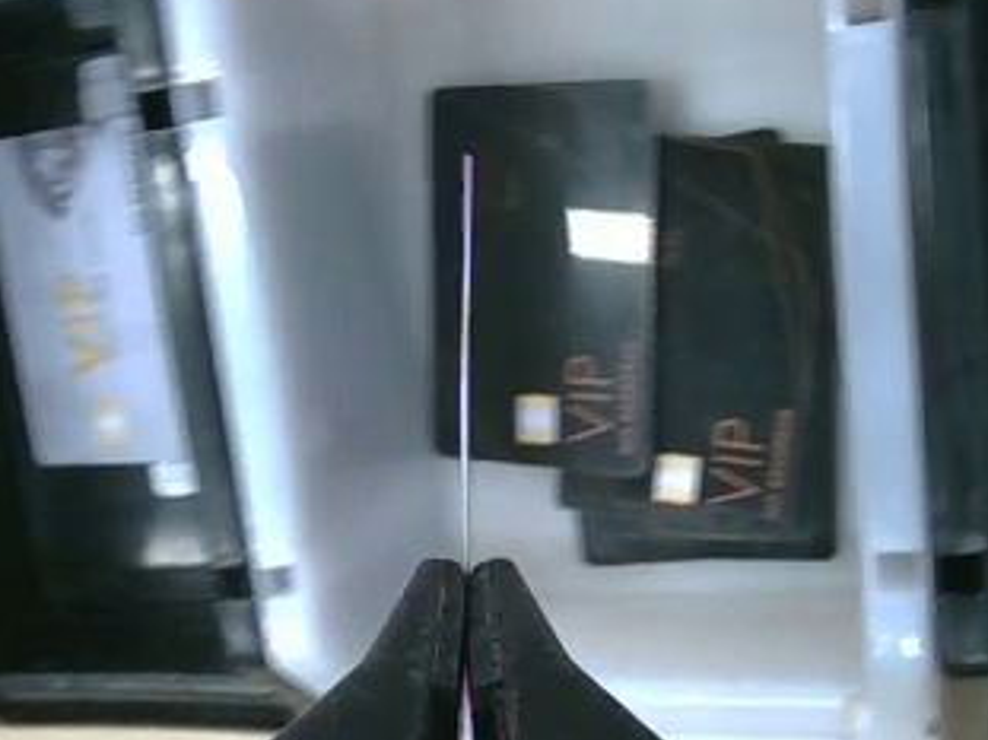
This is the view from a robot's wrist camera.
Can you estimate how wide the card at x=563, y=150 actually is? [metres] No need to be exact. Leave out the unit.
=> 0.05
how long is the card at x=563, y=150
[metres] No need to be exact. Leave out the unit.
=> 0.08
